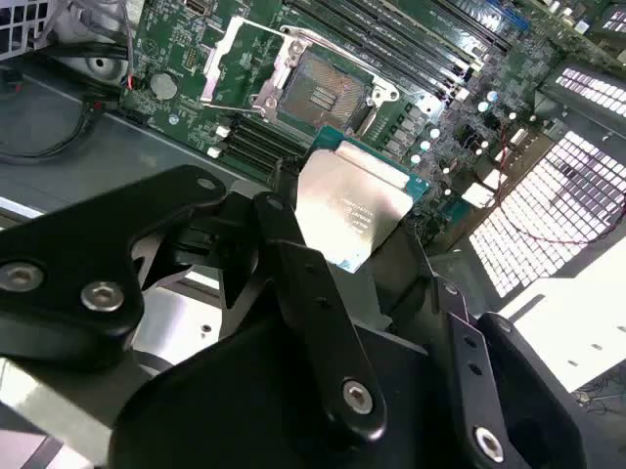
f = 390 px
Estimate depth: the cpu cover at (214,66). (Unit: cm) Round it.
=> about 24 centimeters
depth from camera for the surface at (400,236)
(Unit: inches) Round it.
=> about 6 inches
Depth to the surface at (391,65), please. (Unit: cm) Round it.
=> about 29 centimeters
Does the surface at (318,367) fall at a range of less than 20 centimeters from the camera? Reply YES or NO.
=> YES
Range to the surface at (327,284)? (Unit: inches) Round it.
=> about 3 inches
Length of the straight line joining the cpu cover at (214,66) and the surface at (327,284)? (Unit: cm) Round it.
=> about 20 centimeters
